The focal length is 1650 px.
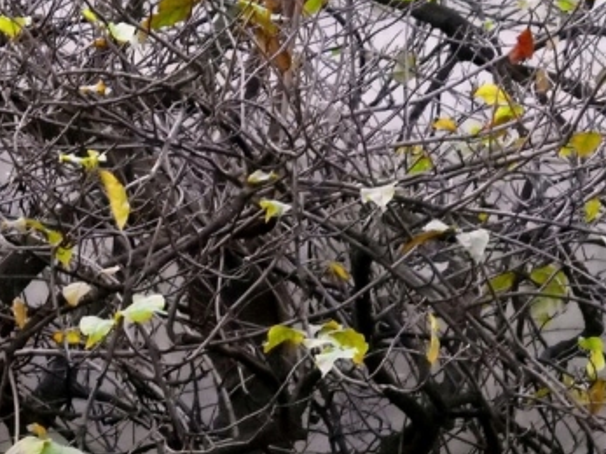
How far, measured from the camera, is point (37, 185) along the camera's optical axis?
4.06m

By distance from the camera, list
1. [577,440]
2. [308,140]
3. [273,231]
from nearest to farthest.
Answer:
1. [308,140]
2. [273,231]
3. [577,440]

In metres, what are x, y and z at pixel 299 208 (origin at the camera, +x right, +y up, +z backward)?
(-0.01, 0.04, -3.37)

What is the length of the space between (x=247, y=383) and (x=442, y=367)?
2.12 ft

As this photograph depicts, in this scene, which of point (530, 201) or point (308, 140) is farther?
point (530, 201)

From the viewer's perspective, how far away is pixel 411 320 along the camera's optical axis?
4211 millimetres

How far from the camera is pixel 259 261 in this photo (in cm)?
405

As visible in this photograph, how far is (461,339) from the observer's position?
402 centimetres

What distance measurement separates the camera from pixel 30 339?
399cm

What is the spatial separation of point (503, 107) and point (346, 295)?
2.13 ft

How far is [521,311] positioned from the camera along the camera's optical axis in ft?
14.3

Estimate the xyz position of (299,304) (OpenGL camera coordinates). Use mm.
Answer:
(-9, -212, -4483)

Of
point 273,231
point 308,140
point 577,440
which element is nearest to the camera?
point 308,140

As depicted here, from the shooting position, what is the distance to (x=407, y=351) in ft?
13.5

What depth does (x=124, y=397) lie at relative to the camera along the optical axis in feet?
15.1

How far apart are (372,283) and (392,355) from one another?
2.29 feet

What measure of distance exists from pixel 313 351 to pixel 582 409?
676 millimetres

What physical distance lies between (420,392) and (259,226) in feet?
2.81

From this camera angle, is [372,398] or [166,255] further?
[372,398]

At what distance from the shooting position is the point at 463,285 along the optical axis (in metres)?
4.19

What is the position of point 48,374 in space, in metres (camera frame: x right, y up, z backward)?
(-0.74, -0.43, -4.74)

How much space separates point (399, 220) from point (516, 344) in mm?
506

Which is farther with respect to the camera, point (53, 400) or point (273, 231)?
point (53, 400)
